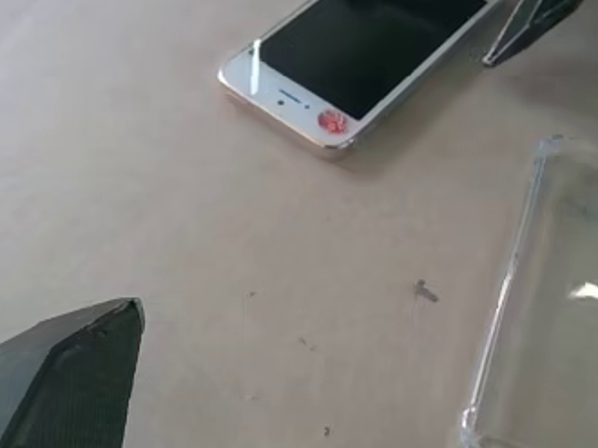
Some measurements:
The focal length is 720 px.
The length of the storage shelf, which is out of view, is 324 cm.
Question: Depth-wise, which is further back, point 42,20 or point 187,358? Tell me briefly.
Answer: Point 42,20 is further.

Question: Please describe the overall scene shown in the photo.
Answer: A white smartphone with a dark screen lies on a plain, light brownish surface that has a few dark marks. A clear, transparent plastic object is partly visible at the right edge. Dark gripper fingers extend into view at the lower left and the upper right.

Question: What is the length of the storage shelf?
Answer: The storage shelf is 324 cm long.

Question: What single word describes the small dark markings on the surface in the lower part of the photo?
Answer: Spots

Question: What's the range from the camera to the phone seen at 370,33? Tell me briefly.
Answer: Estimated at 27.1 centimeters.

Question: Work out how far point 227,265 is from the phone seen at 370,33. Tell me briefly.
Answer: About 10.9 centimeters apart.

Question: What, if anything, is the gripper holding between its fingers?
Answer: The gripper is not holding anything.

